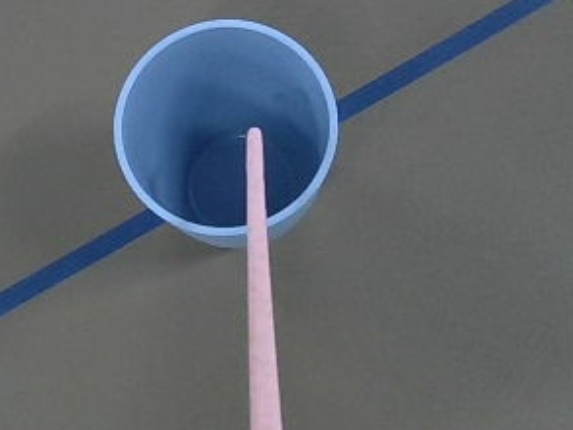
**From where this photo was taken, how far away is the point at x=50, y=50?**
~43.2 centimeters

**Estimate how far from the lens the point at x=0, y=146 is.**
~42.3 centimeters

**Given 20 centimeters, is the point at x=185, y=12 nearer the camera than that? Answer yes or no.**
No

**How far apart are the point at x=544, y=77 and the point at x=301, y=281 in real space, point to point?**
~14.5 centimeters

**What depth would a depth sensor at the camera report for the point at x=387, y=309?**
~40.8 centimeters

